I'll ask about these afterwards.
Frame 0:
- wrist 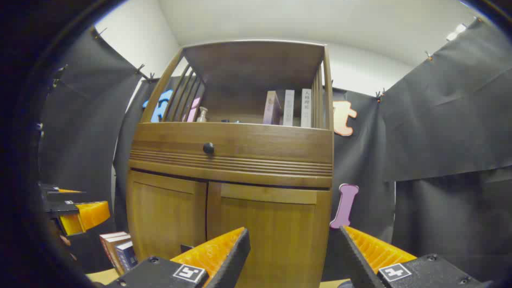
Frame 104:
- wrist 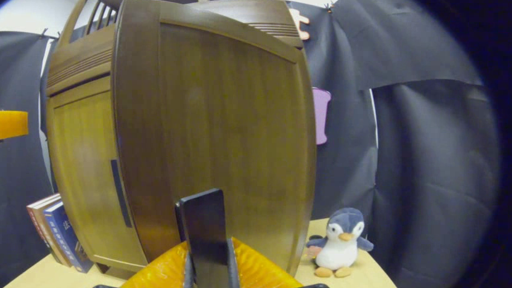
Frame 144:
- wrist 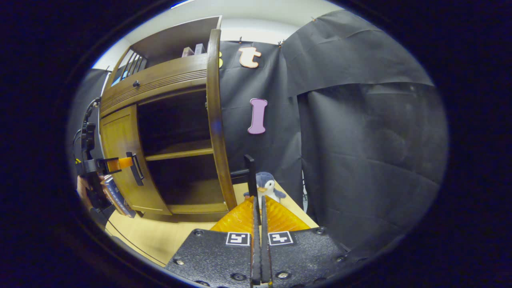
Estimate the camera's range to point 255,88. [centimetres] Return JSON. {"value_cm": 107.1}
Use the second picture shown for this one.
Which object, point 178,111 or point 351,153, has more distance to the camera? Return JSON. {"value": "point 351,153"}
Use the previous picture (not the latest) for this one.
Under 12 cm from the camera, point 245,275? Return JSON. {"value": true}
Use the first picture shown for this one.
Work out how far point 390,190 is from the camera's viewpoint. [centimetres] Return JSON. {"value_cm": 82.0}
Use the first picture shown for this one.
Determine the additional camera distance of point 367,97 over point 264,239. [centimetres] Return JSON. {"value_cm": 86.2}
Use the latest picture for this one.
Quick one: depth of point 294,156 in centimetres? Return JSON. {"value_cm": 120.8}
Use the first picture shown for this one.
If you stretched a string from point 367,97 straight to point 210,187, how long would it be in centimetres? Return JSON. {"value_cm": 140.6}
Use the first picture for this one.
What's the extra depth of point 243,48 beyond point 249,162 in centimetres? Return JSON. {"value_cm": 30.7}
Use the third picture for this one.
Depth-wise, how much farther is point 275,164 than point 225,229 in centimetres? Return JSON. {"value_cm": 113.2}
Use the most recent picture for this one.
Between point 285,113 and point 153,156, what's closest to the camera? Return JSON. {"value": "point 153,156"}
